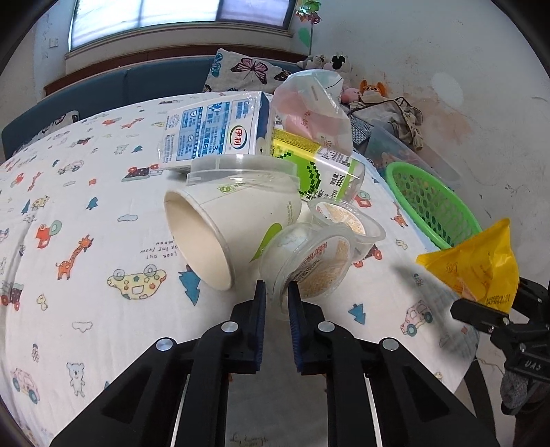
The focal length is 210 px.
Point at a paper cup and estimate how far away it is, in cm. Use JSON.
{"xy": [222, 222], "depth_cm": 10.6}
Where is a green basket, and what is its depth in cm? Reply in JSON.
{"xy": [438, 211], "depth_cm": 39.8}
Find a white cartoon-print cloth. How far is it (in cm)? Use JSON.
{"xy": [96, 278], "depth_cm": 12.2}
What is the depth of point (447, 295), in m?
0.18
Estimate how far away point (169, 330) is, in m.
0.12
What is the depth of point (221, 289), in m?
0.13
